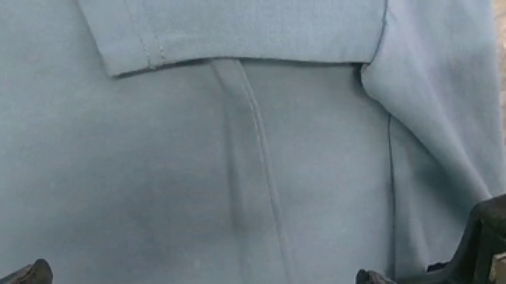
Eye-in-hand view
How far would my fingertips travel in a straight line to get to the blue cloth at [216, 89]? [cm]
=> 11.8 centimeters
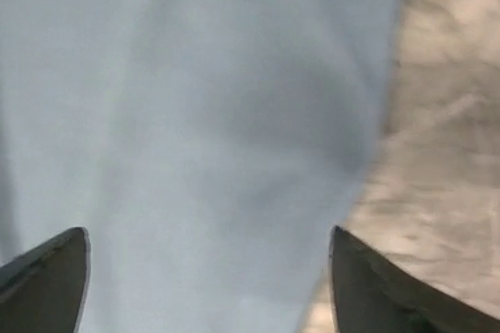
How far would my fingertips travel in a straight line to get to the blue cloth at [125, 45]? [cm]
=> 7.9 centimeters
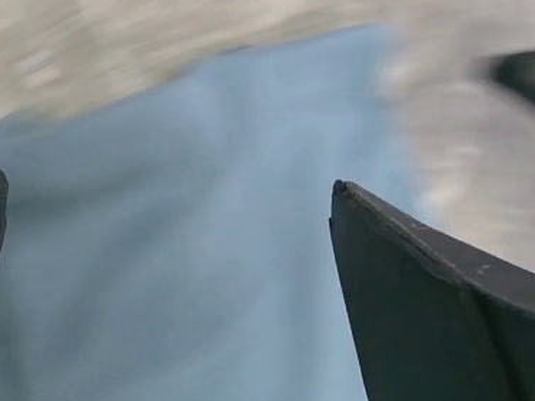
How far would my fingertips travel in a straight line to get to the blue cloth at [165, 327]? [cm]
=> 16.2 centimeters
